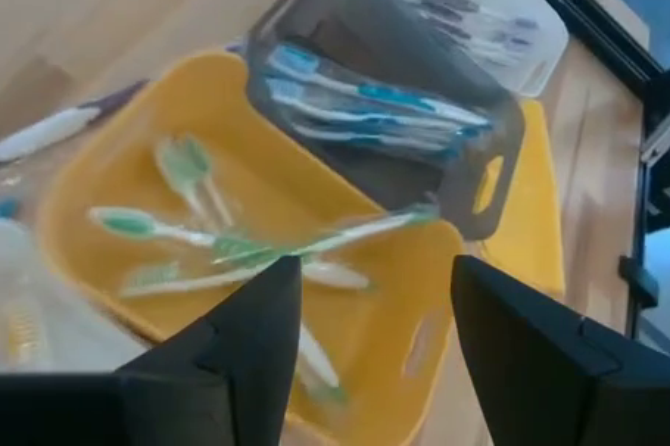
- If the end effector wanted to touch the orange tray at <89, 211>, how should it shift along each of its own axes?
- left by 13.4 centimetres, down by 3.5 centimetres and forward by 11.6 centimetres
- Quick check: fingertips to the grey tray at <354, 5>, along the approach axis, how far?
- approximately 30.9 centimetres
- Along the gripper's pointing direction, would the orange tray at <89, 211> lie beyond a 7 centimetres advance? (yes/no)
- yes
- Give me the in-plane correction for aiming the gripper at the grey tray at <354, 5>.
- left by 0.1 centimetres and up by 6.1 centimetres
